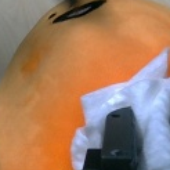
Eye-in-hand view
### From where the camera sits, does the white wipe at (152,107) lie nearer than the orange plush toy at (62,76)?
Yes

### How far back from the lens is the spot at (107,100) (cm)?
Close to 9.0 cm.

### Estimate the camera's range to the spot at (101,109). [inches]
Around 3.5 in.

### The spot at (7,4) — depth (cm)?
Looks like 36.8 cm.

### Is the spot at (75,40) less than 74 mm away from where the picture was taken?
No

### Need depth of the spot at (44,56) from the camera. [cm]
I'd say 12.8 cm.

